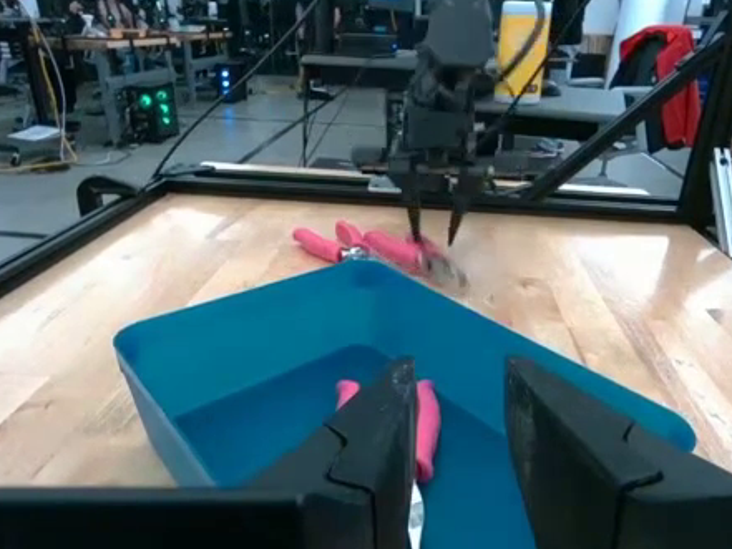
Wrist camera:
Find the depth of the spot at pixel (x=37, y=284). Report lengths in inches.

It's 19.9 in away.

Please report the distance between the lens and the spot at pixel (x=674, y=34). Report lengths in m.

Somewhere near 2.927 m.

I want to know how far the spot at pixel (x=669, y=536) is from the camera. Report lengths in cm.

I'd estimate 4.7 cm.

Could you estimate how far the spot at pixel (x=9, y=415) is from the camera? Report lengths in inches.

Looks like 13.5 in.

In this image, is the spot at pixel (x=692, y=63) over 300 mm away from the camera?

yes

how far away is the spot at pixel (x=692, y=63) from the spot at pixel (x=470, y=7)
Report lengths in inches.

13.4 in or so.

